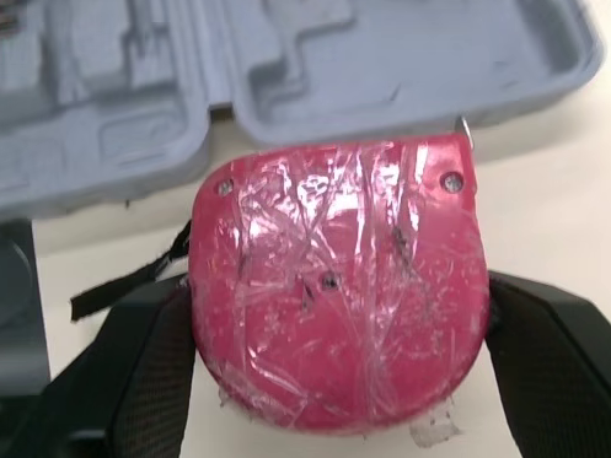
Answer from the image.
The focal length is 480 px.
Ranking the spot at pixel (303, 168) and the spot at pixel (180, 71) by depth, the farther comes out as the spot at pixel (180, 71).
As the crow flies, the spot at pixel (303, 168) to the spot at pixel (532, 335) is 5.2 centimeters.
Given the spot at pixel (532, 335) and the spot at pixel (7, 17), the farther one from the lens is the spot at pixel (7, 17).
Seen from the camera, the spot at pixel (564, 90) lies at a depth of 14.5 centimeters.
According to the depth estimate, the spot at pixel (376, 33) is 17.1 centimeters from the camera.
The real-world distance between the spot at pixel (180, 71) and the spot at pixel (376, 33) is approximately 7.0 centimeters.
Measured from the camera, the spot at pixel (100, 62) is 15.6 centimeters away.
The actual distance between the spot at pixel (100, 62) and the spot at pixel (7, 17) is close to 4.2 centimeters.
